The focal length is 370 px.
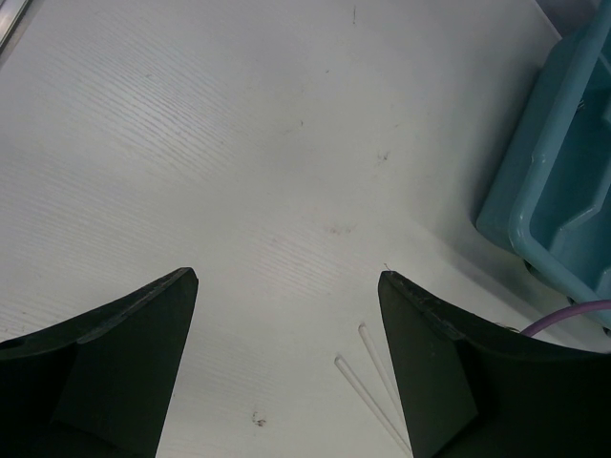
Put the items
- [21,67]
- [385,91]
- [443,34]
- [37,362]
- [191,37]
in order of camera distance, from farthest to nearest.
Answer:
[443,34] → [385,91] → [191,37] → [21,67] → [37,362]

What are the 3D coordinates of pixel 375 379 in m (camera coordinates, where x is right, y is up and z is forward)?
(0.077, -0.150, 0.386)

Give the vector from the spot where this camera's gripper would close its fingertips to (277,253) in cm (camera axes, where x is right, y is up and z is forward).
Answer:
(-1.6, 0.1, 17.6)

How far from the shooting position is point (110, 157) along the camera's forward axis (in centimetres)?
26.3

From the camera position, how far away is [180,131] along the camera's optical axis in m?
0.282

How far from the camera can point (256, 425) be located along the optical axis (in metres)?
0.330

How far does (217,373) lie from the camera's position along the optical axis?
310 millimetres

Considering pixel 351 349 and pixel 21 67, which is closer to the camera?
pixel 21 67

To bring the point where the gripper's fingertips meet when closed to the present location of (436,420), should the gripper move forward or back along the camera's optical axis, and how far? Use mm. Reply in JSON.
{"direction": "back", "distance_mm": 58}

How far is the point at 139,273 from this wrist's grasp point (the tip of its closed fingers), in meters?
0.173

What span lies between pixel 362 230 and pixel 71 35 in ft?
0.901

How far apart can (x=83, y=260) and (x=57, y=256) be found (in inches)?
0.63

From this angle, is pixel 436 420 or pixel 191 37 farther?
pixel 191 37

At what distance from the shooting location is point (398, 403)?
402 millimetres

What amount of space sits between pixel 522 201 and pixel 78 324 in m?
0.352

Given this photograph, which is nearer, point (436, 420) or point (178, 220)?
point (436, 420)

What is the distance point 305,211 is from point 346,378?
0.564 feet

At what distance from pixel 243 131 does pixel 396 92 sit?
164 millimetres

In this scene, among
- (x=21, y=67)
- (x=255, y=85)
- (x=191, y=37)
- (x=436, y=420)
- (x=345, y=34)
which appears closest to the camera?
(x=436, y=420)

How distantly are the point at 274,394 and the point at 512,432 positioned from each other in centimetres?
30.1

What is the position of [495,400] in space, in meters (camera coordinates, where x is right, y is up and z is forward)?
(0.033, -0.028, 0.064)

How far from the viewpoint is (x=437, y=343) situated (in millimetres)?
89

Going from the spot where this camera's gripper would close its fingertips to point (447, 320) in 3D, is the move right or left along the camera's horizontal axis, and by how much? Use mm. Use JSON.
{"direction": "right", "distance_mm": 42}

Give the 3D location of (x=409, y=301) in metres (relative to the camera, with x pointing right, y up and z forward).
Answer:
(0.032, -0.020, 0.112)

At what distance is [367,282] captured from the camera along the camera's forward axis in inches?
14.58

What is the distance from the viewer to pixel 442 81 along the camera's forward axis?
1.282 ft

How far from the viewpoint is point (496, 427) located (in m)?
0.065
